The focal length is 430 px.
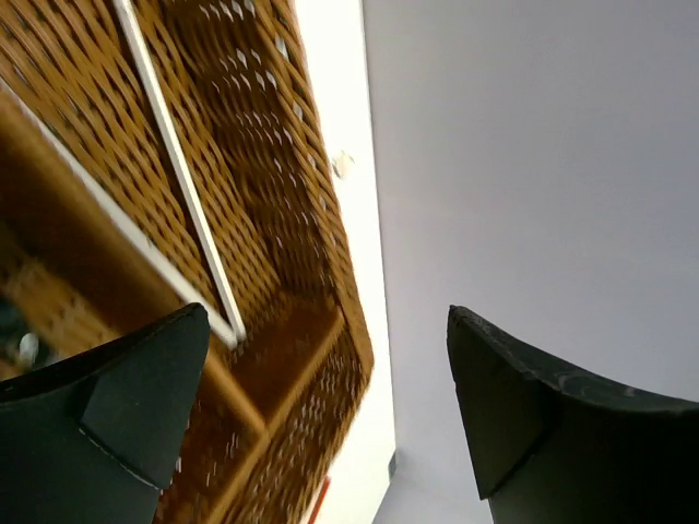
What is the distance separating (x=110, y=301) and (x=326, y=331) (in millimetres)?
137

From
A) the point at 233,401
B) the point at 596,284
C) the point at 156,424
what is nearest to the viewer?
the point at 156,424

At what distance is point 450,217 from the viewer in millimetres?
399

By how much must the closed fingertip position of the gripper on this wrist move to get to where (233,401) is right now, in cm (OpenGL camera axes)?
(-4.7, -4.8, -5.6)

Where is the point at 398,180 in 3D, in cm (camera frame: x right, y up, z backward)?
(5.3, 8.0, -39.9)

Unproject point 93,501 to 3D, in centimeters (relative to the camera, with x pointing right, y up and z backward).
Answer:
(-4.9, -4.7, -8.4)

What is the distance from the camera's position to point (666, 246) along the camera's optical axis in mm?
315

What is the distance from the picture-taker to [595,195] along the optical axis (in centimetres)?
31.7

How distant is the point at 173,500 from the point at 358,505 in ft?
2.00

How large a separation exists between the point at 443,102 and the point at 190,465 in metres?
0.30

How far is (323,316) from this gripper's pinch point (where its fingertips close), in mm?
131

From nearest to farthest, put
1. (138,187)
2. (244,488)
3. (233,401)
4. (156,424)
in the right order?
(156,424) → (138,187) → (233,401) → (244,488)

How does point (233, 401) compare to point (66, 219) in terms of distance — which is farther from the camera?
point (233, 401)

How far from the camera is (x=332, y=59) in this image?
293 millimetres

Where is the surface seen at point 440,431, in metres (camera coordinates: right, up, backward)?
(0.168, -0.281, -0.723)

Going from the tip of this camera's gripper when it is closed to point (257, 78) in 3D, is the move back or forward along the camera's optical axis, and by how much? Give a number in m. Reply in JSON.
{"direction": "forward", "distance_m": 0.025}

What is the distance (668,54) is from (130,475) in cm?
32.2

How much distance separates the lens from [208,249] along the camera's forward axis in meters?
0.23

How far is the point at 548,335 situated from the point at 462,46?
0.979 ft

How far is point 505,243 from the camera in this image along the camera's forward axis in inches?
15.28

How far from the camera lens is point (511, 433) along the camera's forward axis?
0.09m

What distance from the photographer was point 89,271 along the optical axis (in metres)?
0.15

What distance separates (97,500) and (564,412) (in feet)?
0.29

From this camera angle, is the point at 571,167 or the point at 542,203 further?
the point at 542,203

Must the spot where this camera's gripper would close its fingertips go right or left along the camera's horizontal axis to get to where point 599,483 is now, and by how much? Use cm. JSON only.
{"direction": "right", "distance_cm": 4.3}

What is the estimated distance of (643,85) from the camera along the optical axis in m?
0.26

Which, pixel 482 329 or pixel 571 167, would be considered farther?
pixel 571 167
